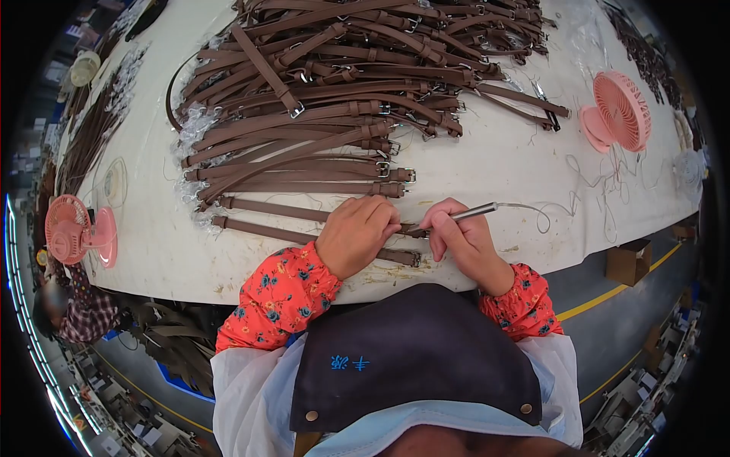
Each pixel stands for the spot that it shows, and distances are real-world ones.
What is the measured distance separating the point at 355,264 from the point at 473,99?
12.32 inches

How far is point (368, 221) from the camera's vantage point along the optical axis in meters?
0.270

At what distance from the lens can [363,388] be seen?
182 millimetres

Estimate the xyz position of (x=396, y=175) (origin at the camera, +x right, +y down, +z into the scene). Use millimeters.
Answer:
(49, -76, 310)

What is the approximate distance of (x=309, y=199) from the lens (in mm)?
334

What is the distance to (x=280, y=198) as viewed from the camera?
338 millimetres

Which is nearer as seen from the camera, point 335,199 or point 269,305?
point 269,305

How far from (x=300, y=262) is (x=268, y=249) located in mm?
95

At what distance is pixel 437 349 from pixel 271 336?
0.719 ft

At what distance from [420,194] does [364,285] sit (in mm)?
153

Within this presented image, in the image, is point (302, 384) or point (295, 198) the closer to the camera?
point (302, 384)

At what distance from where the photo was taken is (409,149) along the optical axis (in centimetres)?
31.6

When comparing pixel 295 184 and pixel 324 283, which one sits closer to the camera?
pixel 324 283

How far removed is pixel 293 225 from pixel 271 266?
0.076m

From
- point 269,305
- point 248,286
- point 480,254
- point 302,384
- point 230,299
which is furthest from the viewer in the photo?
point 230,299

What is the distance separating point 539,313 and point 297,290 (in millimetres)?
337

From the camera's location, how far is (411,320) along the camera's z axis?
0.242 meters

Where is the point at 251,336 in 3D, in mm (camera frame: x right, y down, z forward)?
(-150, 144, 273)

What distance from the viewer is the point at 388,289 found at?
0.330 metres

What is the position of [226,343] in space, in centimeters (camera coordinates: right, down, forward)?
(-19.1, 15.9, 26.4)

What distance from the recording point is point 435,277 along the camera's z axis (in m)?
0.326

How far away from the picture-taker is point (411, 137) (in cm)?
31.2

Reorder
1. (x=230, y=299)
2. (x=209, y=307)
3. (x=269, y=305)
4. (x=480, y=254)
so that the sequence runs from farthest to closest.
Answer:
(x=209, y=307) → (x=230, y=299) → (x=269, y=305) → (x=480, y=254)
